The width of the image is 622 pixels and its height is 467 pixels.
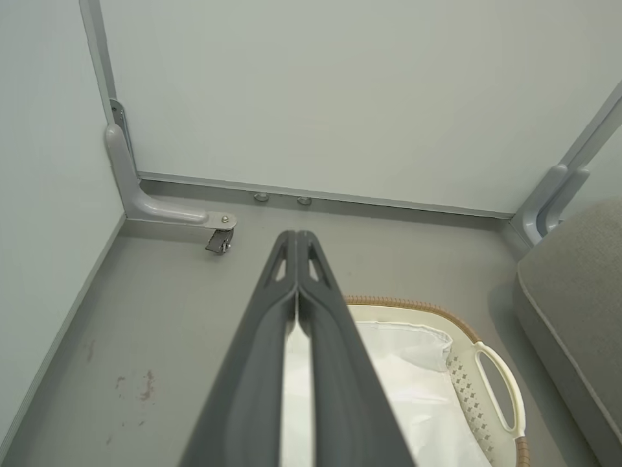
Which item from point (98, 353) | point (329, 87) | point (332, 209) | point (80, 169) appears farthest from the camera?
point (332, 209)

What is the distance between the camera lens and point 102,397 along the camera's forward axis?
1.399 ft

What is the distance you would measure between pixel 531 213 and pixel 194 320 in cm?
81.0

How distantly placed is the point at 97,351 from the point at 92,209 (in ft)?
0.718

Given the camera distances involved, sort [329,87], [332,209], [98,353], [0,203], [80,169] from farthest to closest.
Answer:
1. [332,209]
2. [329,87]
3. [98,353]
4. [80,169]
5. [0,203]

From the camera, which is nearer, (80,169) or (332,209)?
(80,169)

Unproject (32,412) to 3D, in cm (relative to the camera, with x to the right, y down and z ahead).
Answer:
(-37.5, 24.4, 39.3)

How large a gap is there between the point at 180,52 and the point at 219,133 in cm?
15.3

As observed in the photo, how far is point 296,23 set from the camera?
48.8 cm

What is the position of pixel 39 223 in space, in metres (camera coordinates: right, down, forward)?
(-0.307, -0.011, 0.331)

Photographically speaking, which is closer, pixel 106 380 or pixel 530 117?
pixel 106 380

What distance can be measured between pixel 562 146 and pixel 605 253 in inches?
13.34

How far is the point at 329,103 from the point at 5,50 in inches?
18.26

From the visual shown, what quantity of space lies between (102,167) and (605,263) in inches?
29.50

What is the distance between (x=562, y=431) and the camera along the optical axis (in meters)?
0.535

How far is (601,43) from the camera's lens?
55.2 centimetres

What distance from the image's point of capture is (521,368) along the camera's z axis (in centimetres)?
60.5

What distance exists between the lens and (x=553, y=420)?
0.547 m

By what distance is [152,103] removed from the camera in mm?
554

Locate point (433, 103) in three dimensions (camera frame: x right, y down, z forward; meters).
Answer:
(0.231, -0.246, 0.607)

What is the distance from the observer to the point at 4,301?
0.291m

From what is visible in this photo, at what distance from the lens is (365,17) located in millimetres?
493
